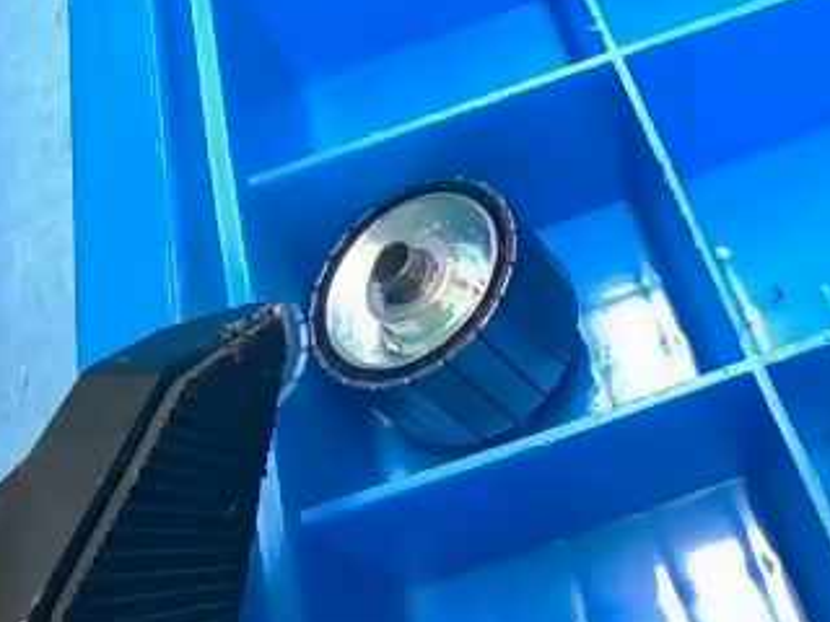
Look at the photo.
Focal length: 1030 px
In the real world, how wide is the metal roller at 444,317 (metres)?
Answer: about 0.04 metres
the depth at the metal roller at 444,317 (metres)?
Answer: about 0.14 metres
